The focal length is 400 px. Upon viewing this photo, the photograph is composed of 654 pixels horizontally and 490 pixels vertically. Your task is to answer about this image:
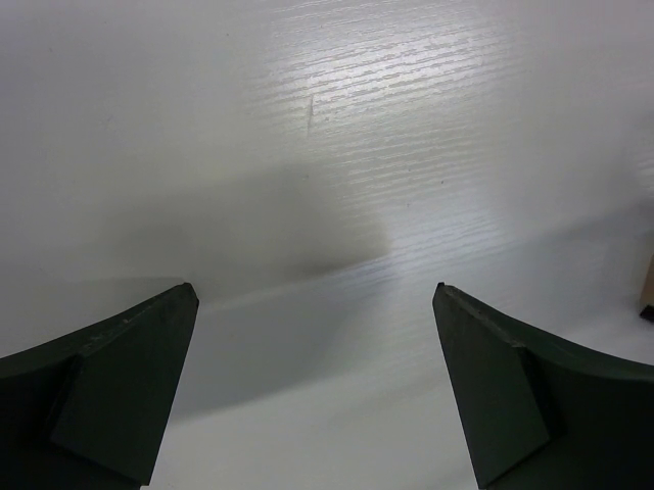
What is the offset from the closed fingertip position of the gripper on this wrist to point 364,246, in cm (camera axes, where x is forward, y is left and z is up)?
(1.5, -2.0, 1.8)

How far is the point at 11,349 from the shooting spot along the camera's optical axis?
0.141 m

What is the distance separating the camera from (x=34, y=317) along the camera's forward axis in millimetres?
140

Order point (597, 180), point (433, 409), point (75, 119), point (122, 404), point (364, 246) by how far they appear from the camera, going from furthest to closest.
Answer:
point (433, 409) → point (597, 180) → point (364, 246) → point (75, 119) → point (122, 404)

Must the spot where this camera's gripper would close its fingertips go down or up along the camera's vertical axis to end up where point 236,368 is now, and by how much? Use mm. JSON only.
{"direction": "down", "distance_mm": 33}

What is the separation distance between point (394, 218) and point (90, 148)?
0.111m

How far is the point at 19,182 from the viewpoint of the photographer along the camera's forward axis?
0.410 feet

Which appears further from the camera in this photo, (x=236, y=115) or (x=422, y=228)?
(x=422, y=228)

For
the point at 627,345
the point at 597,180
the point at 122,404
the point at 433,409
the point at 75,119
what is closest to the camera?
the point at 122,404

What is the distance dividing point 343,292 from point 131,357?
87 mm

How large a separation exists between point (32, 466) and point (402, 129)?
141 millimetres

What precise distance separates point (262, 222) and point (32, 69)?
0.270 ft

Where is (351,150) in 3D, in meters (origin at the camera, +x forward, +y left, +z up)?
(0.149, -0.007, 0.035)

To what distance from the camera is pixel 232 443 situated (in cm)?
18.1

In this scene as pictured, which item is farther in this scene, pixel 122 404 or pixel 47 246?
pixel 47 246

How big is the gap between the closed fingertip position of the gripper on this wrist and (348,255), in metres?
0.025

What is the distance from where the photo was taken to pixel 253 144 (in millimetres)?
140

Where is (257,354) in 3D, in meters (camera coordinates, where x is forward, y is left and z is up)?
(0.168, 0.031, -0.046)

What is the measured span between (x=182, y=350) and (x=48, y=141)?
8.0cm

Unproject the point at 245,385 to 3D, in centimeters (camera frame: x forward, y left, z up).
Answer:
(17.2, 3.7, -6.0)

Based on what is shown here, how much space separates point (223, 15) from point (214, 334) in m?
0.114

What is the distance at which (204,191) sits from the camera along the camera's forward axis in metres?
0.141

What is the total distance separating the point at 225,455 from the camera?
7.15 inches

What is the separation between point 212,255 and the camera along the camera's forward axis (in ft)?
0.489

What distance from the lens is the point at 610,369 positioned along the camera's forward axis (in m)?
0.069

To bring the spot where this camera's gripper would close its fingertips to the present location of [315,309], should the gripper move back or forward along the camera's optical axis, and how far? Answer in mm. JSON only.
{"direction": "forward", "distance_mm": 19}

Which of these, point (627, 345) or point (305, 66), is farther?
point (627, 345)
